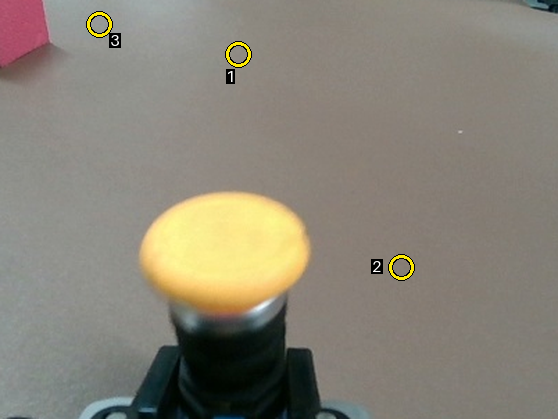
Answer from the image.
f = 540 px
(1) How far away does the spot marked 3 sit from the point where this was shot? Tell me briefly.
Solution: 46.1 cm.
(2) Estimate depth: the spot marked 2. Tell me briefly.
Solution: I'd estimate 23.4 cm.
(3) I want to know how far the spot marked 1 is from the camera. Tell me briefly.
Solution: Around 42.2 cm.
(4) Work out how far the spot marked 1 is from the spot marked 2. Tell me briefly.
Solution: Just about 25.4 cm.
